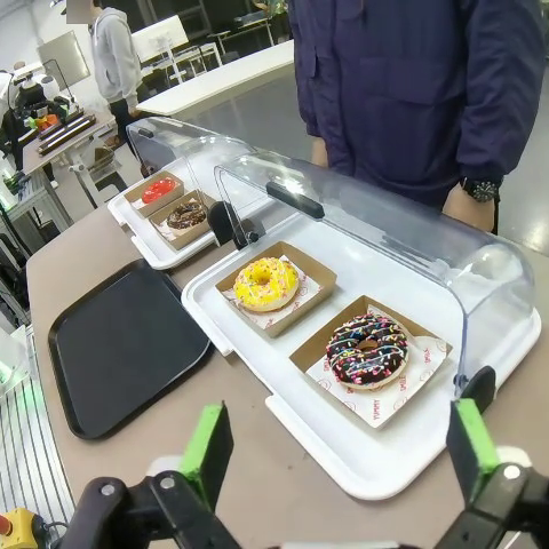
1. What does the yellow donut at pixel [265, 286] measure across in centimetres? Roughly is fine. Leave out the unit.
9
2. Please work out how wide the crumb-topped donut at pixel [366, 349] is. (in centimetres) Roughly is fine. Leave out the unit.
9
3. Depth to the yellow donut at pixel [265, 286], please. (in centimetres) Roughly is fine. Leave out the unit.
57
